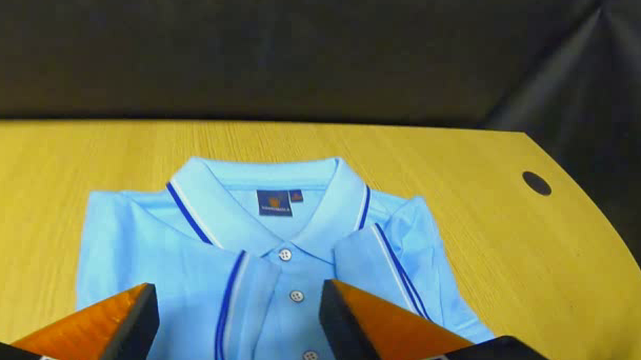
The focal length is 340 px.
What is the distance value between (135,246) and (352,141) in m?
0.251

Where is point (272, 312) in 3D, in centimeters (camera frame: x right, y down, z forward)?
(-2.4, 8.8, 18.2)

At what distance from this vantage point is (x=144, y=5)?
210 mm

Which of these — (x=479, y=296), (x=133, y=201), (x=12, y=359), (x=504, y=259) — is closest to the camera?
(x=12, y=359)

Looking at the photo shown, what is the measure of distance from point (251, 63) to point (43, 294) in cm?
27.3

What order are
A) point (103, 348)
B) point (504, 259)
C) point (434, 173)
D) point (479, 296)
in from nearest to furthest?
point (103, 348)
point (479, 296)
point (504, 259)
point (434, 173)

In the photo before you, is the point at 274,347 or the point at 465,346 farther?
the point at 274,347

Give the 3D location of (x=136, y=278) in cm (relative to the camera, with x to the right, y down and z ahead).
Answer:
(-10.5, 7.0, 17.1)

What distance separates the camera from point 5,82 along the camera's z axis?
0.655 feet

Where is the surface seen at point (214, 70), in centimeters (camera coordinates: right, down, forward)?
(-9.5, -11.5, 28.2)

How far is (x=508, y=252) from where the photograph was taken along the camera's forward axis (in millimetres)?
281

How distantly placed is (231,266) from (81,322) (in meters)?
0.112

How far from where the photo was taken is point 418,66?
35.7 cm

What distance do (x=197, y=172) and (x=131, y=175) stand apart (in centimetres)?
5.8

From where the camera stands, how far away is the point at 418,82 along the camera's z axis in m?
0.376

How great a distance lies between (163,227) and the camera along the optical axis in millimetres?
204

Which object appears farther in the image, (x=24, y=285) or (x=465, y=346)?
(x=24, y=285)

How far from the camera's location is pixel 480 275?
25.2 centimetres

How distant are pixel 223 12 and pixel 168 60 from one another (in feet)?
0.232

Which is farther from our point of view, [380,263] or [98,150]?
[98,150]

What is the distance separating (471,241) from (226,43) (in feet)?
0.970

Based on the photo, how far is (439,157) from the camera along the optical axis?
0.379m

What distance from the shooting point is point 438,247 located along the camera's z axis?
237 millimetres
